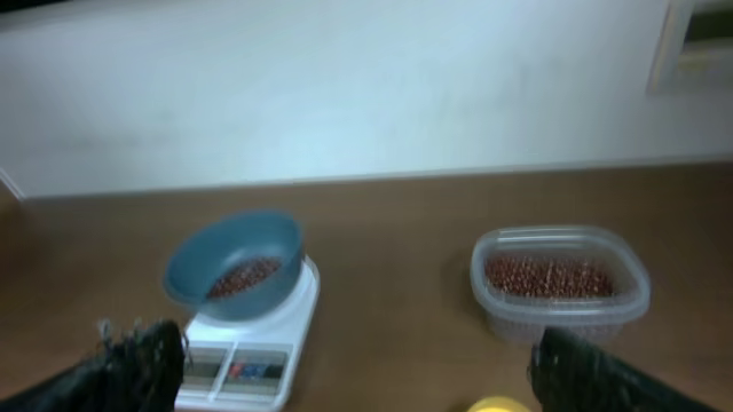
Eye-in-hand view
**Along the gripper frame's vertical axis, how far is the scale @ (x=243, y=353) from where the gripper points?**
25.3 cm down

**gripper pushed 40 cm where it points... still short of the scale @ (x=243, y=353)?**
no

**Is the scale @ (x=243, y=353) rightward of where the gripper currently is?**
no

